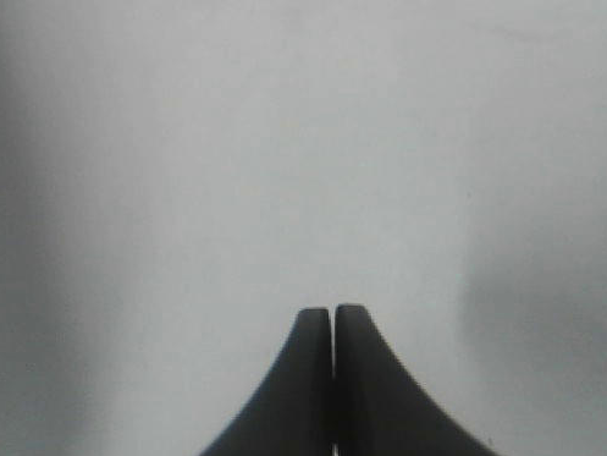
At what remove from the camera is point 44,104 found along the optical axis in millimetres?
258

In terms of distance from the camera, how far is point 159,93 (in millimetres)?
233

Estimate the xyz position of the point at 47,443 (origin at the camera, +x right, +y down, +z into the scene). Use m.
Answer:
(-0.103, 0.086, 0.255)

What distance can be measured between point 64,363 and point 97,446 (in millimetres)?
35

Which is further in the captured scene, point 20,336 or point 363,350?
point 20,336

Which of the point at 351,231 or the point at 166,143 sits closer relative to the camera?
the point at 351,231

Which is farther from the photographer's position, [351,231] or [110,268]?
[110,268]

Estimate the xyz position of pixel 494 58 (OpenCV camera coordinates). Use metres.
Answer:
(0.056, -0.050, 0.178)

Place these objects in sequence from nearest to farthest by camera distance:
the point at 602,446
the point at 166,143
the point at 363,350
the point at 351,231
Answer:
the point at 363,350, the point at 602,446, the point at 351,231, the point at 166,143

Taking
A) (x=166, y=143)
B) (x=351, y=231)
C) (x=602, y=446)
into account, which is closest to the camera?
(x=602, y=446)

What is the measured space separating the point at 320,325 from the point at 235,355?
0.370 ft

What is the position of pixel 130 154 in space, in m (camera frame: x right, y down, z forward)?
(-0.068, -0.029, 0.240)

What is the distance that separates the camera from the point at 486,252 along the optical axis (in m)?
0.176

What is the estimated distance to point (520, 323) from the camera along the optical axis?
0.172 meters

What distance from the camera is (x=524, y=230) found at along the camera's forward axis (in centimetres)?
17.2

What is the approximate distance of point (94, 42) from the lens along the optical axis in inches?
9.80

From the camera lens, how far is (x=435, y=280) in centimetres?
18.1

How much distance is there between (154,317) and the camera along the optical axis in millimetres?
234

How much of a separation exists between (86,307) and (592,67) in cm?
20.1

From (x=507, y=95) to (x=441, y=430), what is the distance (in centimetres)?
12.3

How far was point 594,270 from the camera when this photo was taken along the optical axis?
16.5 centimetres

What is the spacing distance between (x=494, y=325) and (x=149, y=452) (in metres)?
0.135
